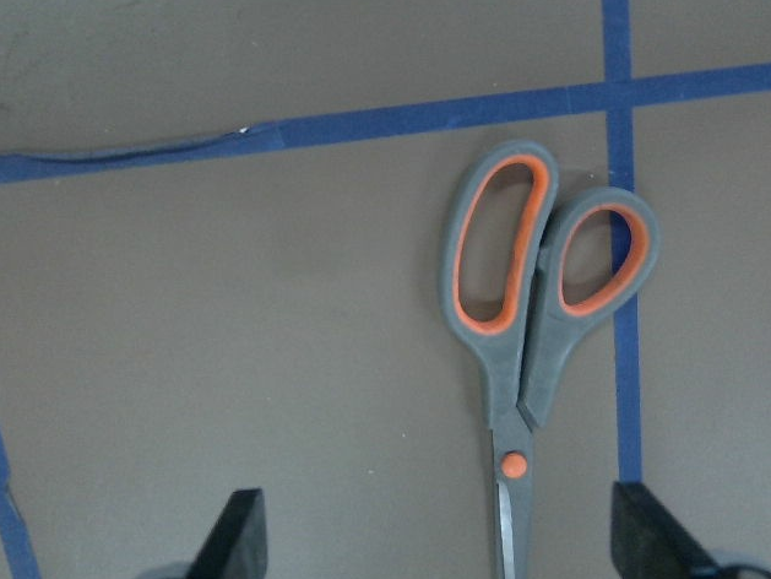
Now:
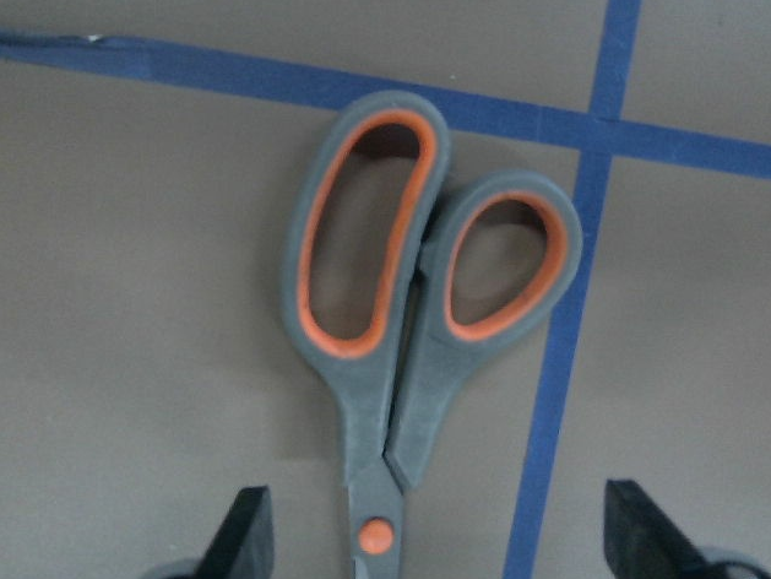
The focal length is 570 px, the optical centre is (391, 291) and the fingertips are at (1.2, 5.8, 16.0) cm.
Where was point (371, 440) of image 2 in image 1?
[508, 393]
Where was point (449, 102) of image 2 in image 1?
[497, 104]
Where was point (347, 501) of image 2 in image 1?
[492, 439]
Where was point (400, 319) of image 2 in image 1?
[526, 304]
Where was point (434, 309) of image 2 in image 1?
[551, 296]
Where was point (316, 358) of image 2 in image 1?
[468, 337]
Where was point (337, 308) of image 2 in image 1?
[478, 298]
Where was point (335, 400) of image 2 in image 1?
[481, 366]
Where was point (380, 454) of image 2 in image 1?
[515, 403]
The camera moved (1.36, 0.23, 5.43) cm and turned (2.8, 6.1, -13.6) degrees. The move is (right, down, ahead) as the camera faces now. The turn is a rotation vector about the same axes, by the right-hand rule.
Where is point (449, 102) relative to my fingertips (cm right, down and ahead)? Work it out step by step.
Match in image 1: (497, 104)
Lens distortion: small
Without the rotation = (497, 104) rotated by (-2.8, -6.1, 13.6) degrees = (471, 159)
Shift in y = 159 − 102 = 57 px
Pixels from centre = 159 − 291 = -132 px
Depth = (focal length × move down − pixels from centre × move ahead) ÷ shift = (570 × 0.23 − (-132) × 5.43) ÷ 57 = (131.1 − (-716.76)) ÷ 57 = 847.86 ÷ 57 = 14.9 cm
Right of the camera = (x − centre x) × depth ÷ focal length = (449 − 391) × 14.9 ÷ 570 = 1.5 cm
Down from the camera = (y − centre y) × depth ÷ focal length = (102 − 291) × 14.9 ÷ 570 = -4.9 cm
Offset = (right, down, depth) − fingertips = (1.5, -4.9, 14.9) − (1.2, 5.8, 16.0) = (0.3, -10.7, -1.1) cm
Between the fingers? no
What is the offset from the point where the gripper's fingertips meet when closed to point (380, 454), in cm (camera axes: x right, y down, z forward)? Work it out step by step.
Match in image 1: (515, 403)
Lens distortion: small
Without the rotation = (515, 403) rotated by (-2.8, -6.1, 13.6) degrees = (421, 449)
Shift in x = 421 − 380 = 41 px
Pixels from centre = 421 − 391 = 30 px
Depth = (focal length × move right − pixels from centre × move ahead) ÷ shift = (570 × 1.36 − 30 × 5.43) ÷ 41 = (775.2 − 162.9) ÷ 41 = 612.3 ÷ 41 = 14.9 cm
Right of the camera = (x − centre x) × depth ÷ focal length = (380 − 391) × 14.9 ÷ 570 = -0.3 cm
Down from the camera = (y − centre y) × depth ÷ focal length = (454 − 291) × 14.9 ÷ 570 = 4.3 cm
Offset = (right, down, depth) − fingertips = (-0.3, 4.3, 14.9) − (1.2, 5.8, 16.0) = (-1.5, -1.5, -1.1) cm
Between the fingers? maybe
